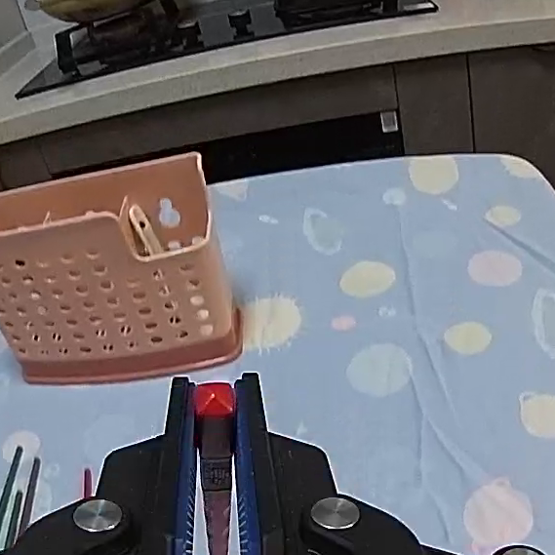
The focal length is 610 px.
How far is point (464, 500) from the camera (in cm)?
30.0
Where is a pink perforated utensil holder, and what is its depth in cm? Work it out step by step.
Location: (86, 312)
Edges: (72, 178), (115, 381)
Apparent size = √((115 - 72)² + (381 - 178)²) = 208 px
Physical size ≈ 15.7 cm
Depth = focal length · physical size / apparent size = 610 · 15.7 / 208 = 46.0 cm
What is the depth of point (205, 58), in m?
0.934
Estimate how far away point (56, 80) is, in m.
1.051
